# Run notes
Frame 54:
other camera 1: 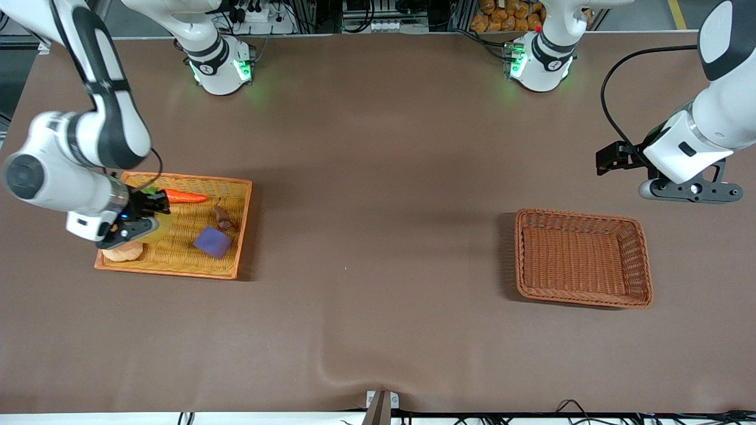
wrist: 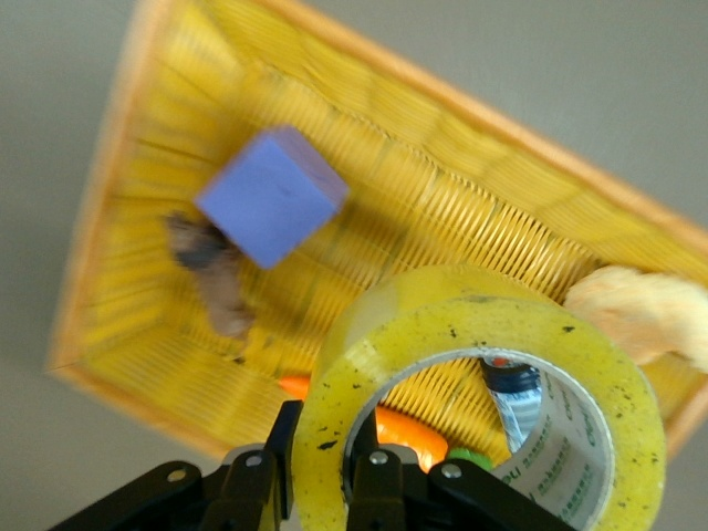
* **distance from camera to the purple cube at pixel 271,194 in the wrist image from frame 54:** 9.6 inches
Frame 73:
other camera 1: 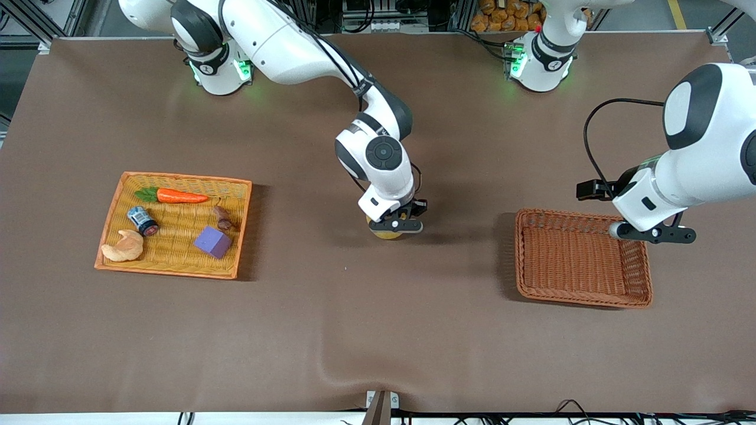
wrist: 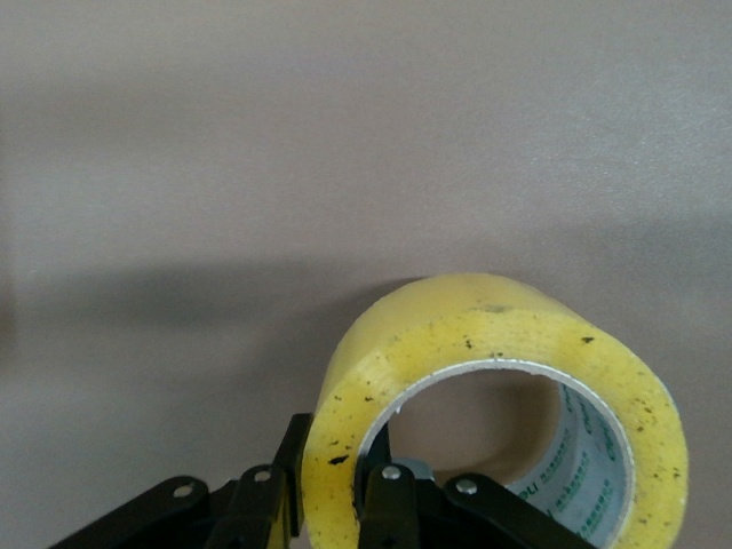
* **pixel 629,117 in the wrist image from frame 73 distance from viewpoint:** 7.0 inches
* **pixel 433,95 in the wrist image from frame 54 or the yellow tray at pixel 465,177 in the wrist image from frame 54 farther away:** the yellow tray at pixel 465,177 in the wrist image from frame 54
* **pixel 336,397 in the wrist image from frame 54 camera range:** 4.7 inches
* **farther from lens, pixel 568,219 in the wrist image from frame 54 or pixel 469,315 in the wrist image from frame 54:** pixel 568,219 in the wrist image from frame 54
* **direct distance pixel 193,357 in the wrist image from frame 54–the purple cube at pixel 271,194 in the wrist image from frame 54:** 6.6 inches
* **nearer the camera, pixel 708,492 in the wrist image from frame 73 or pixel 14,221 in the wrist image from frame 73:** pixel 708,492 in the wrist image from frame 73
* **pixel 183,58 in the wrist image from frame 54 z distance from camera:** 9.6 inches
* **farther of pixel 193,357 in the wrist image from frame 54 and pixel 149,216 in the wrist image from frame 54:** pixel 193,357 in the wrist image from frame 54
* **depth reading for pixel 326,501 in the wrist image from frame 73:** 5.1 inches
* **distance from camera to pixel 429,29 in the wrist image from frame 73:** 7.3 inches
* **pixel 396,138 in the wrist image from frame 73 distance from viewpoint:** 7.6 inches
